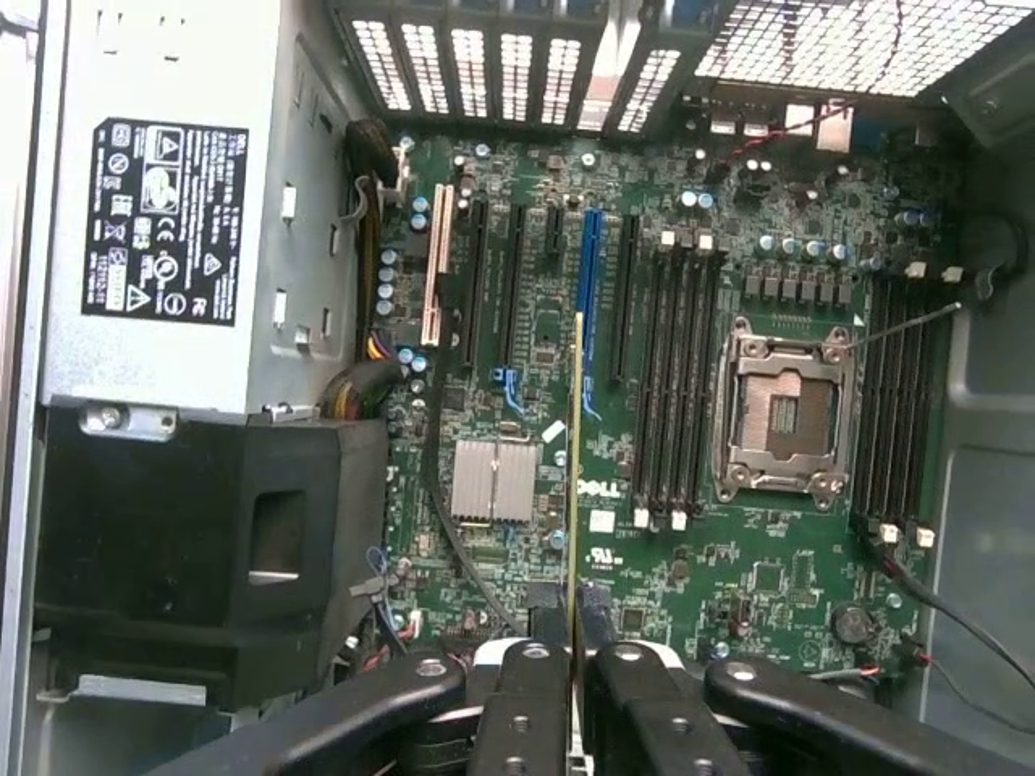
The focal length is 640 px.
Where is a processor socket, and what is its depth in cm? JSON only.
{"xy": [785, 388], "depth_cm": 35.2}
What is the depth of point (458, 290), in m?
0.347
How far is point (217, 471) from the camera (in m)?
0.205
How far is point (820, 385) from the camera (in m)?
0.352
